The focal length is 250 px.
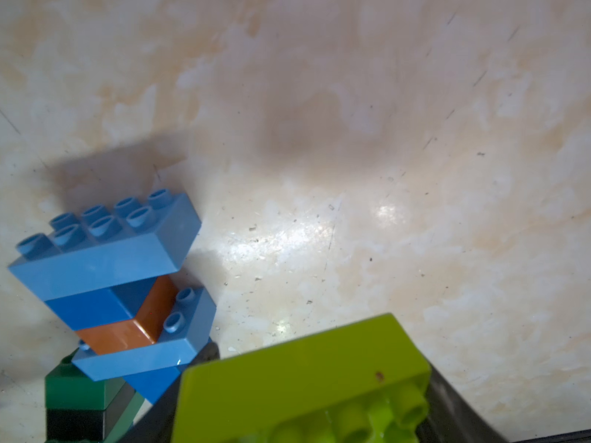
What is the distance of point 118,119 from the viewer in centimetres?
10.7

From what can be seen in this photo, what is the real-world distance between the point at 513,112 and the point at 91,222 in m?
0.194

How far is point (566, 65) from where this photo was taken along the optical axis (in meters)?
0.096

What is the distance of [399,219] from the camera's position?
5.23 inches

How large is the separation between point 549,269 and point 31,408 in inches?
16.06

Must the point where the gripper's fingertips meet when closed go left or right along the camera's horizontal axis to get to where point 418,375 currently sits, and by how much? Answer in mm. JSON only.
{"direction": "right", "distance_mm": 26}

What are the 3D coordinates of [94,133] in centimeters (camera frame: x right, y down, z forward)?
(-8.6, -3.6, 10.9)

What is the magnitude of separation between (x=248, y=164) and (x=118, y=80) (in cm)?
5.8

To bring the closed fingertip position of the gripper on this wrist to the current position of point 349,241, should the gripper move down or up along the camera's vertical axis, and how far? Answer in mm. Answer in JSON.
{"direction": "up", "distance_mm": 37}

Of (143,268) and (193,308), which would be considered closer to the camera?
(143,268)

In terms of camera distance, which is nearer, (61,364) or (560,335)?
(61,364)

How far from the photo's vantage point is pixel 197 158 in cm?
11.5

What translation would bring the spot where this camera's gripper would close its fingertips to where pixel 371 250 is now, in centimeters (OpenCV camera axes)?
(4.0, -3.2, 4.7)

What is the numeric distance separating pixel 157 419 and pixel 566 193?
7.86 inches

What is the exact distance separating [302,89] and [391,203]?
0.226 feet

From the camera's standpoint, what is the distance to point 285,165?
0.385 ft

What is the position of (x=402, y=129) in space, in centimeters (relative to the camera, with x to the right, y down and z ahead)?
(4.8, -3.9, 10.9)

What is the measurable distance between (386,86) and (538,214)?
0.373 feet

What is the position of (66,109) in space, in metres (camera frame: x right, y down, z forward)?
(-0.094, -0.043, 0.105)

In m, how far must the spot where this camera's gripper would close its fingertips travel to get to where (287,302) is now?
0.067

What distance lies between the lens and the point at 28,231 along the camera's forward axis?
0.134 metres

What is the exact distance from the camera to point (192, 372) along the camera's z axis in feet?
0.211

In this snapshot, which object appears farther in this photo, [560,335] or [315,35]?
[560,335]

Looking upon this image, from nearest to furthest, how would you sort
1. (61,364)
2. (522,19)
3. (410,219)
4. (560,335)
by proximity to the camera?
(522,19) < (410,219) < (61,364) < (560,335)

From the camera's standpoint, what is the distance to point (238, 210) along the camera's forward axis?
12.9 cm

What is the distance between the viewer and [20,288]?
0.155 meters

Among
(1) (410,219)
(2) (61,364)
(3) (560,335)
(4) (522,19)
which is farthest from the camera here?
(3) (560,335)
